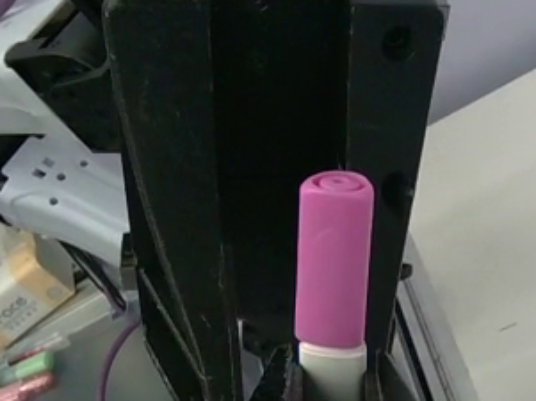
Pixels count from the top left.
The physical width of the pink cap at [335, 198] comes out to 0.012m.
